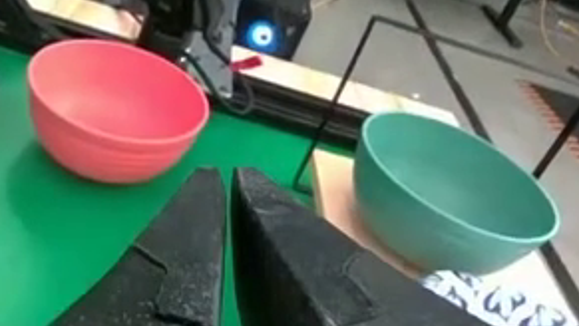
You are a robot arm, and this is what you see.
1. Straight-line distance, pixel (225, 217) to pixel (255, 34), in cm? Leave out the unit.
203.0
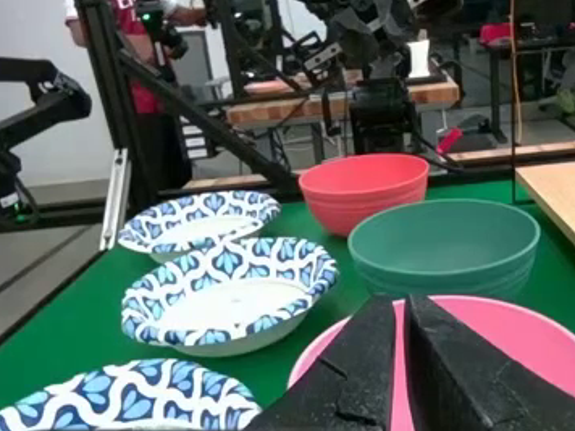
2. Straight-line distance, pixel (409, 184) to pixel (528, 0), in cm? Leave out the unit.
394.6
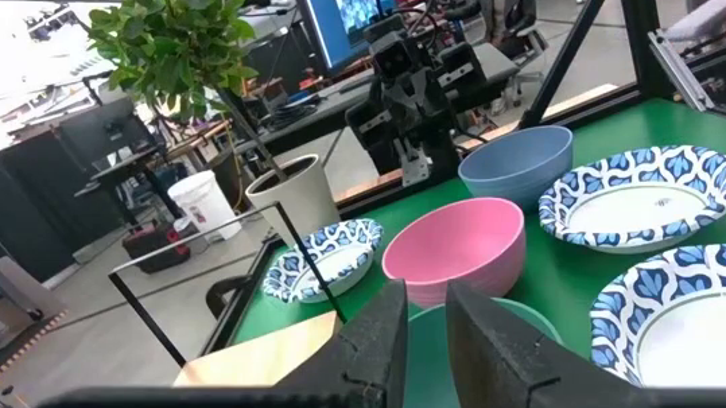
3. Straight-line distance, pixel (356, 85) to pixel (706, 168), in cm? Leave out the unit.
104.6
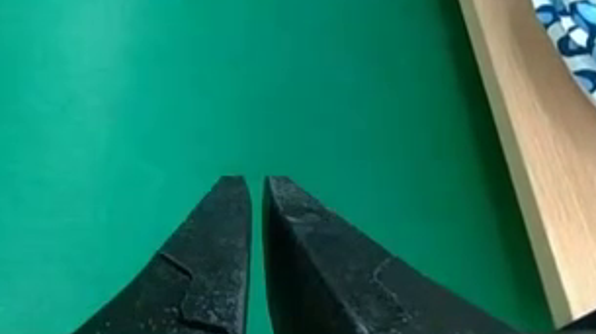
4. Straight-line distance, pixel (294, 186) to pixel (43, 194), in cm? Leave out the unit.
20.8
